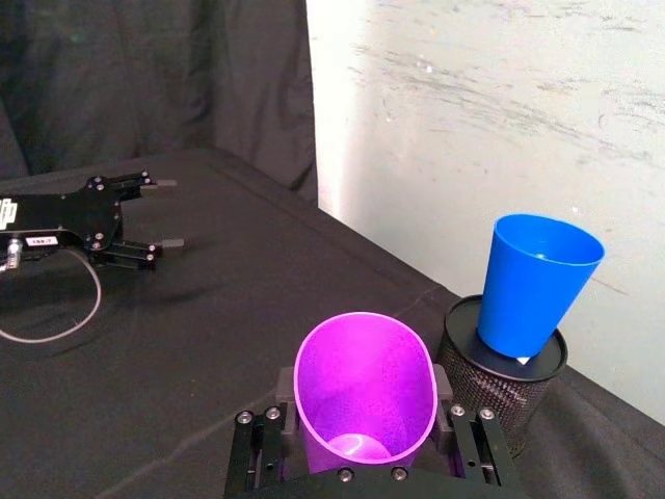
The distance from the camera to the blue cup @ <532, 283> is 0.237 metres.
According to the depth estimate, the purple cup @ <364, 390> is 0.178 metres from the camera.
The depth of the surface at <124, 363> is 0.369 metres.
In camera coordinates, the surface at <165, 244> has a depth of 0.364 metres.
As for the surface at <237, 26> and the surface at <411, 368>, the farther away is the surface at <237, 26>.
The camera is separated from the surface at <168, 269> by 0.490 metres.
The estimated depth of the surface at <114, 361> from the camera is 0.370 metres.
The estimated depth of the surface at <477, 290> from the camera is 0.805 metres.
